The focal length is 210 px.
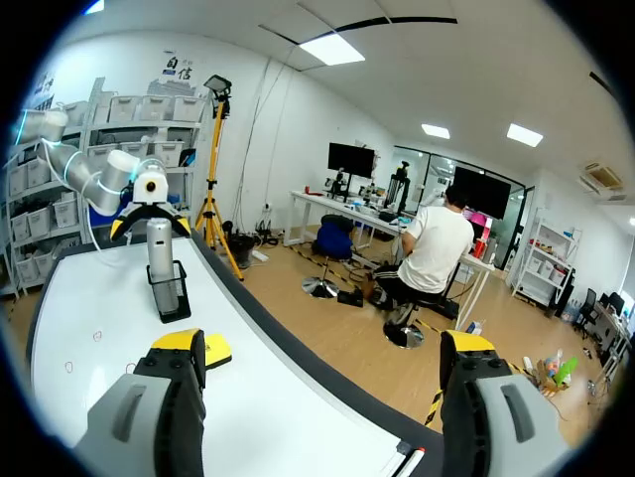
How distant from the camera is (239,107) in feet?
6.941

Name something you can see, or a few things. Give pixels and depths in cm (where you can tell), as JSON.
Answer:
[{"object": "white marker", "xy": [411, 460]}, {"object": "black holder", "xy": [171, 290], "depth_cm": 30.3}]

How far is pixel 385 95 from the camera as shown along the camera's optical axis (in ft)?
9.525

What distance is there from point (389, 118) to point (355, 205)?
327.8cm

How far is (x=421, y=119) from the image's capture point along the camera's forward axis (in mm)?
3444

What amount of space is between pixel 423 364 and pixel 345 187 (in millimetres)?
2279

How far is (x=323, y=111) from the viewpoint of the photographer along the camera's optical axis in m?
3.171

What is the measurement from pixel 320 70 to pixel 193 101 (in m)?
2.170

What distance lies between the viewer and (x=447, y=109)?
2536 mm

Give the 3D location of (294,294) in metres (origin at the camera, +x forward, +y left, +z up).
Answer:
(1.849, 0.259, -0.464)

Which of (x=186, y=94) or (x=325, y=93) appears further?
(x=325, y=93)

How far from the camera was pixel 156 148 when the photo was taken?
123.8 centimetres

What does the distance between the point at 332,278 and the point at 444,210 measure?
1.410 metres

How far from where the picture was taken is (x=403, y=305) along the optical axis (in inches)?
61.95

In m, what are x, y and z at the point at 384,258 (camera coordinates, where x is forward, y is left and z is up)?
(3.257, -0.990, -0.248)

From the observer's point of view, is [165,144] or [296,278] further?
[296,278]

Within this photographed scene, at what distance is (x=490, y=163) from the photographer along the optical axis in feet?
12.276

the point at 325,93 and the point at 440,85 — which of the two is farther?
the point at 325,93
